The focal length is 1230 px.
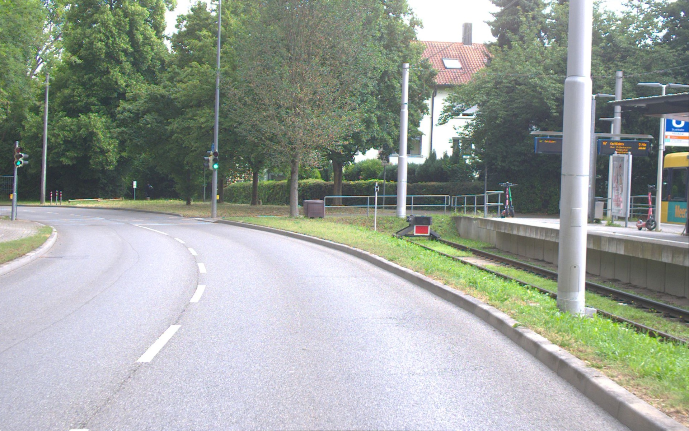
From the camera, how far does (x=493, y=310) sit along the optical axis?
1463 cm

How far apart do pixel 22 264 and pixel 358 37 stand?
2716 cm

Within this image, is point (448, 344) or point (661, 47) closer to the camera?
point (448, 344)

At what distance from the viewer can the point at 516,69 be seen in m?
58.9

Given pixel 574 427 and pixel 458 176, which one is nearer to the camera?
pixel 574 427

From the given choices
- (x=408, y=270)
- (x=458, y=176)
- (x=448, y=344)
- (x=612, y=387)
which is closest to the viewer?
(x=612, y=387)

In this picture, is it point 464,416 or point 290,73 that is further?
point 290,73

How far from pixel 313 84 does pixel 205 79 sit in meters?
14.8

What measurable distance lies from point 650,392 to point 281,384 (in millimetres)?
2857

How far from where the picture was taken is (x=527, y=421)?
833cm

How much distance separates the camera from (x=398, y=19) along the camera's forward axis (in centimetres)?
5889

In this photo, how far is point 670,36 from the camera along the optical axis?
63537 millimetres

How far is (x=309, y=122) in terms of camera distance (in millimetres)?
47187

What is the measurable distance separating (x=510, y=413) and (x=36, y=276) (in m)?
14.7

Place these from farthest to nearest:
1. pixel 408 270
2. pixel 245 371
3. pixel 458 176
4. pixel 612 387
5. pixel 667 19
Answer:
pixel 458 176, pixel 667 19, pixel 408 270, pixel 245 371, pixel 612 387

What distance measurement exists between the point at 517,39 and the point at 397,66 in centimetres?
1004

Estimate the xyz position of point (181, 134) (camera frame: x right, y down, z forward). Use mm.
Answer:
(-8671, -4103, 66171)

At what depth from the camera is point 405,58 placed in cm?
5891

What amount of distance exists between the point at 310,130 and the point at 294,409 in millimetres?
40142

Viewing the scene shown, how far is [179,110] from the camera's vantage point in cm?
6630

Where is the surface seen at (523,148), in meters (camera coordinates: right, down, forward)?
(8.76, -3.02, 59.29)

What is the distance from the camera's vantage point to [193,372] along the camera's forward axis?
10.3m

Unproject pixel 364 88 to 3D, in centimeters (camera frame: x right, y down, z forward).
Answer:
(89, -490, 4933)
